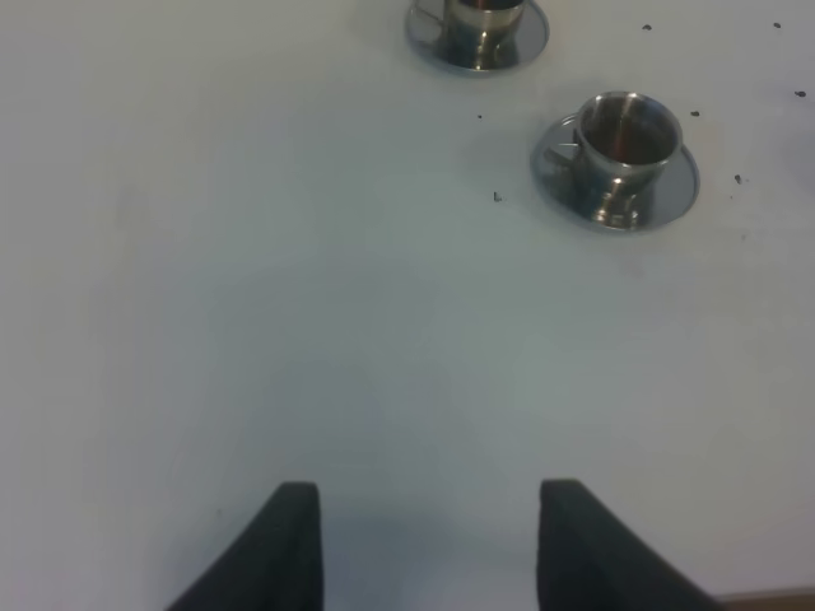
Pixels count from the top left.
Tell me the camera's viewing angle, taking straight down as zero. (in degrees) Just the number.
32
